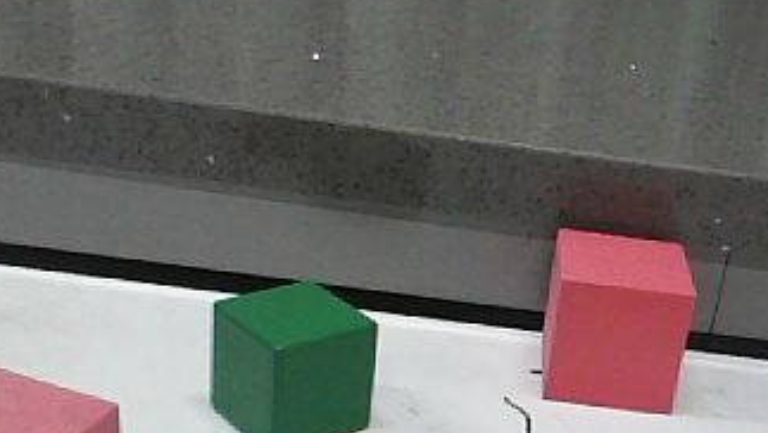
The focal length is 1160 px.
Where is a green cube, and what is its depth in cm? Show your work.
Location: (296, 350)
Opposite edges: (212, 369), (372, 369)
Apparent size = 372 - 212 = 160 px
Physical size: about 6.3 cm
Depth = focal length * physical size / apparent size = 1160 * 6.3 / 160 = 45.7 cm
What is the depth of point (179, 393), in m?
0.49
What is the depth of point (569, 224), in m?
0.56
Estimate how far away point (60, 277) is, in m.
0.57
